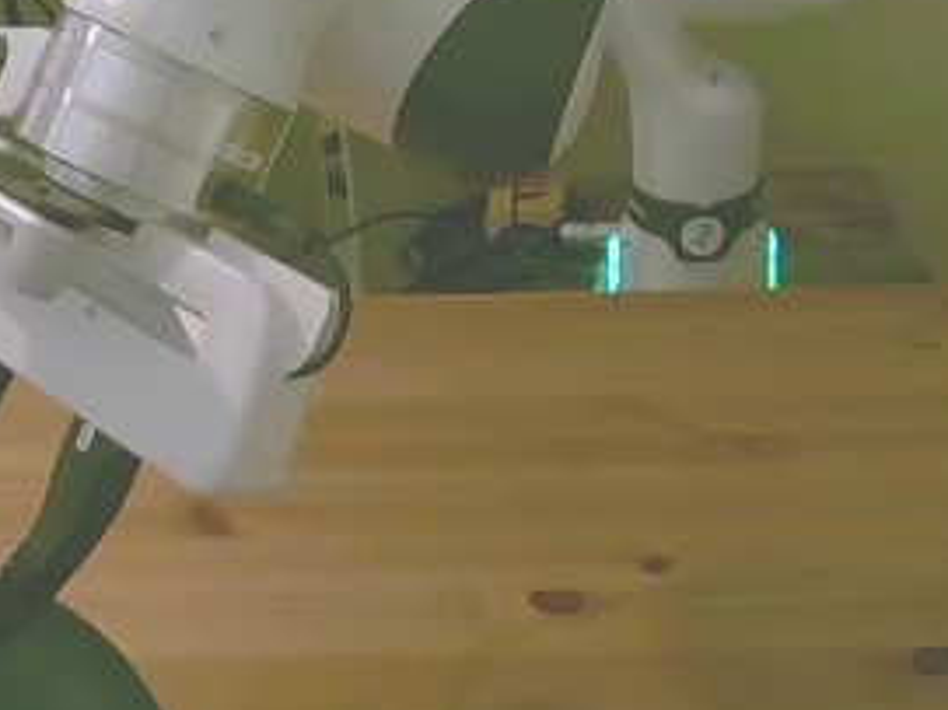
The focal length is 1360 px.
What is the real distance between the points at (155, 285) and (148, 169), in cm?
3.9
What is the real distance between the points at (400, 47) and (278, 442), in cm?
16.1
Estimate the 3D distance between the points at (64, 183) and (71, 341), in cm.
5.3
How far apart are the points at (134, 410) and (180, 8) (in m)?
0.13
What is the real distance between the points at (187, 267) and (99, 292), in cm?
4.0
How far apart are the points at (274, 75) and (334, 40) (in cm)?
6.7
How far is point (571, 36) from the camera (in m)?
0.51
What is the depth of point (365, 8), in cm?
50.4
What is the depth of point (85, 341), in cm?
46.1
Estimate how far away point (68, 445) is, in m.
0.47
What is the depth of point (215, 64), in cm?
43.6
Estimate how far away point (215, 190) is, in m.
0.45
